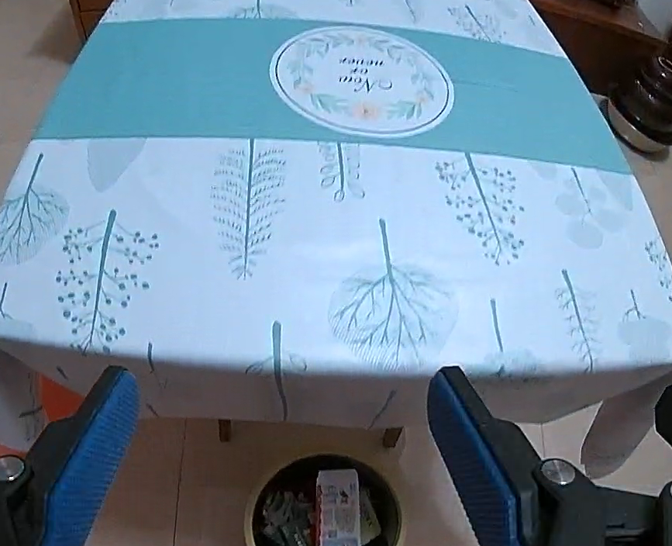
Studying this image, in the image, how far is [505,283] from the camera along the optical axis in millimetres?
370

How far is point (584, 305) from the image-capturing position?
1.210 feet

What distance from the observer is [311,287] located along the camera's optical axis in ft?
1.140

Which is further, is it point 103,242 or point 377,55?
point 377,55

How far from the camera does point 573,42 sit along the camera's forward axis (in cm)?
147.4

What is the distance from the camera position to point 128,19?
0.512 metres

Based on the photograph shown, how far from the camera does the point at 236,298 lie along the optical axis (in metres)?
0.336

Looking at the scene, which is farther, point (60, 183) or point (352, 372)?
point (60, 183)

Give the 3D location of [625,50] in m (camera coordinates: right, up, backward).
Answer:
(1.166, 0.837, -1.472)

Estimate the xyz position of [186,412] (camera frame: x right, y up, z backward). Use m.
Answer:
(-0.138, -0.133, -0.419)

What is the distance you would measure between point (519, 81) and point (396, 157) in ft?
0.784

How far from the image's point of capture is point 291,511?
2.338 ft

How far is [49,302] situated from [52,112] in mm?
229

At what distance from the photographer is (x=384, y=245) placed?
1.227ft

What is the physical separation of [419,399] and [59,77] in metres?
1.667

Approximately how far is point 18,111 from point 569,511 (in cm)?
176.1

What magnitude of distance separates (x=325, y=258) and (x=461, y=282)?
0.108 m

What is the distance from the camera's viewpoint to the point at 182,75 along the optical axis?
1.498 feet

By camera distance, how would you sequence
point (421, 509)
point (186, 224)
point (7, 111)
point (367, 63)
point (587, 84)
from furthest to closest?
point (587, 84) → point (7, 111) → point (421, 509) → point (367, 63) → point (186, 224)

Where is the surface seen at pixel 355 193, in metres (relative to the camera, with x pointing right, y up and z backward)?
(0.017, 0.066, -0.398)

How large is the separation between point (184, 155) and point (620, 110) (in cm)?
172.3

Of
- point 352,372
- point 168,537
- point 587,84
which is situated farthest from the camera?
point 587,84

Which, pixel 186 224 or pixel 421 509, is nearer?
pixel 186 224
